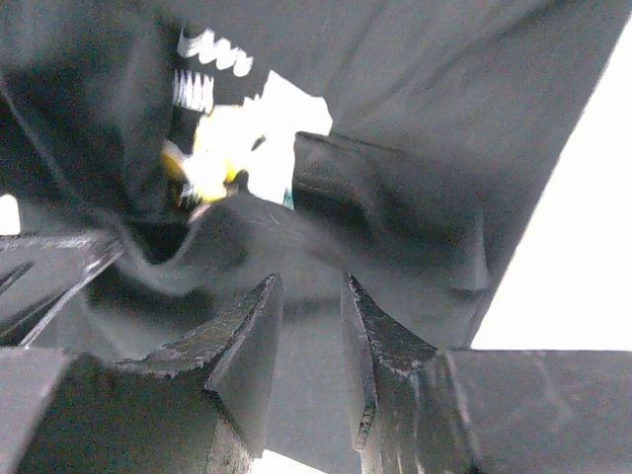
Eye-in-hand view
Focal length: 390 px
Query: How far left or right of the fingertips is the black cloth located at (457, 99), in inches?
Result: Right by 2.0 in.
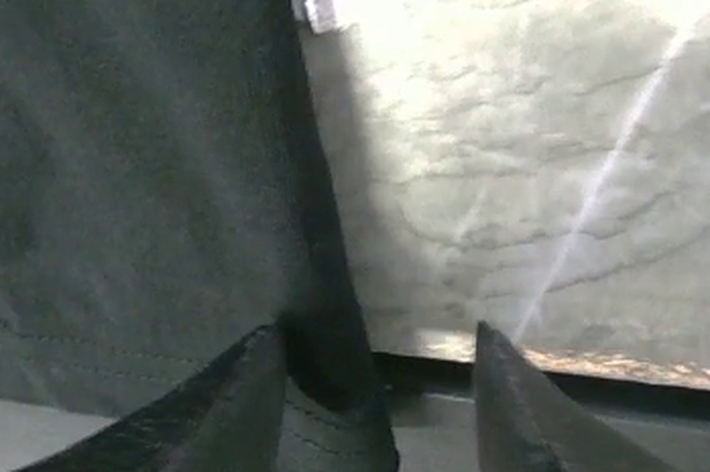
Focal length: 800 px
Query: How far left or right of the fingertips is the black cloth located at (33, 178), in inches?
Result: Left by 2.6 in.
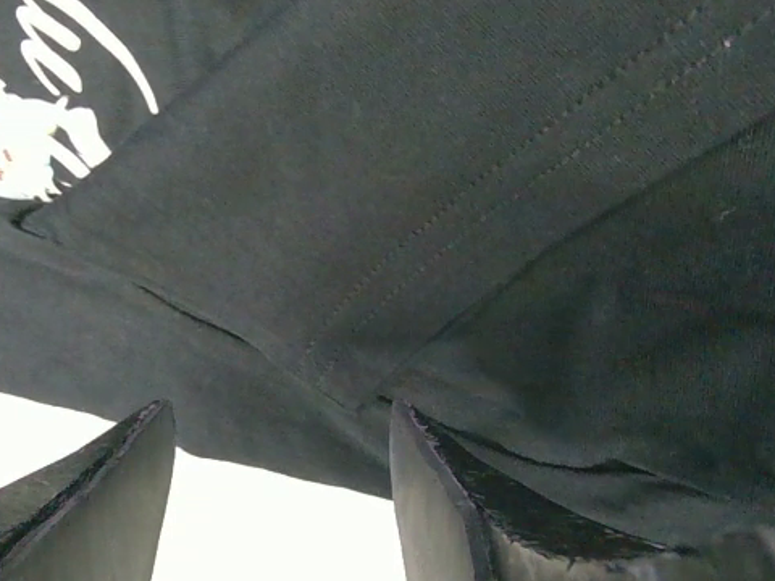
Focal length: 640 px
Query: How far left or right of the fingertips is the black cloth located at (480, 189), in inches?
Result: Right by 1.8 in.
